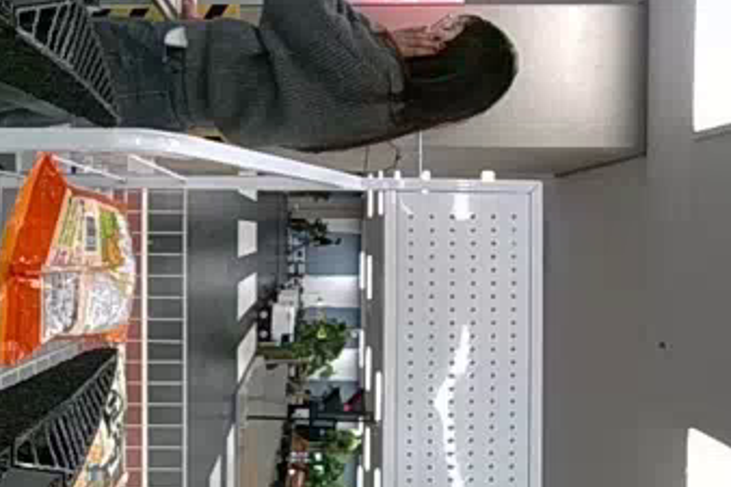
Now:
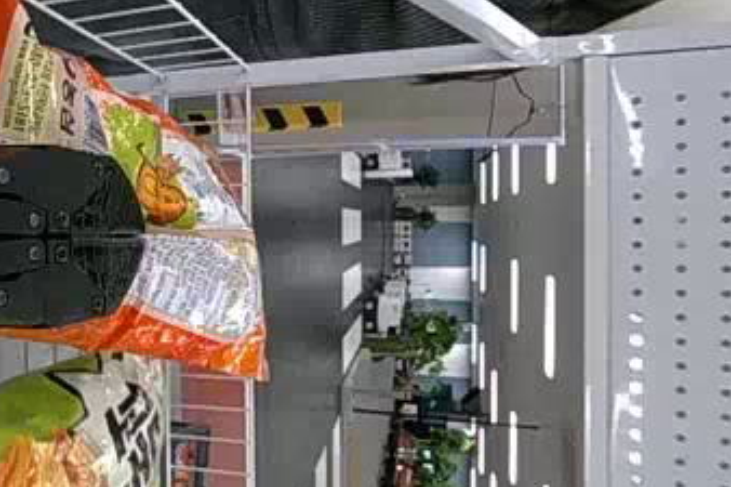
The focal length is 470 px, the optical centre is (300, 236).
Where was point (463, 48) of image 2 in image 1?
[320, 178]
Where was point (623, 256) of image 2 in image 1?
[403, 303]
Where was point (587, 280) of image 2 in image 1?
[385, 316]
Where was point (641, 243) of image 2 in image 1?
[412, 295]
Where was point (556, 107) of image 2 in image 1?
[416, 155]
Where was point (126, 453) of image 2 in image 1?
[110, 432]
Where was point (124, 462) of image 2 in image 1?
[109, 437]
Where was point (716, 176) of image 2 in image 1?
[448, 260]
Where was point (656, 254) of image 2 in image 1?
[419, 302]
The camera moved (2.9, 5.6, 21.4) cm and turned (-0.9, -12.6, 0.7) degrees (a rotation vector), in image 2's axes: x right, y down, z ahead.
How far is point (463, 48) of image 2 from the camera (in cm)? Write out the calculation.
Same point in image 1: (320, 178)
Lens distortion: small
Corrected for the turn = (320, 178) rotated by (0.9, 12.6, -0.7) degrees = (426, 167)
Disparity in y = 167 - 48 = 119 px
Pixels from centre = 167 - 236 = -69 px
Depth = (focal length * move down - pixels from centre * move ahead) / disparity = (470 * 5.6 - (-69) * 21.4) / 119 = (2632 - (-1476.6)) / 119 = 4108.6 / 119 = 34.5 cm
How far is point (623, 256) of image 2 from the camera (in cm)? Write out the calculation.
Same point in image 1: (403, 303)
Lens distortion: small
Corrected for the turn = (403, 303) rotated by (0.9, 12.6, -0.7) degrees = (519, 298)
Disparity in x = 519 - 623 = -104 px
Pixels from centre = 519 - 300 = 219 px
Depth = (focal length * move right - pixels from centre * move ahead) / disparity = (470 * 2.9 - 219 * 21.4) / (-104) = (1363 - 4686.6) / (-104) = -3323.6 / (-104) = 32.0 cm
